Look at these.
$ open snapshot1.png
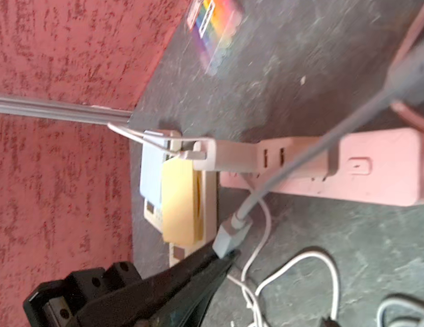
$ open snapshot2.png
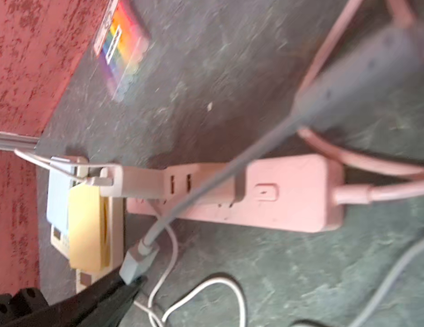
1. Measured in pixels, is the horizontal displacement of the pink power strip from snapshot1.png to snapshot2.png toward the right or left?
left
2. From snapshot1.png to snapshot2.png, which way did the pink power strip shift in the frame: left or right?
left
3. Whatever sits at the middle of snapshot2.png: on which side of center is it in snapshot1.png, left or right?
right
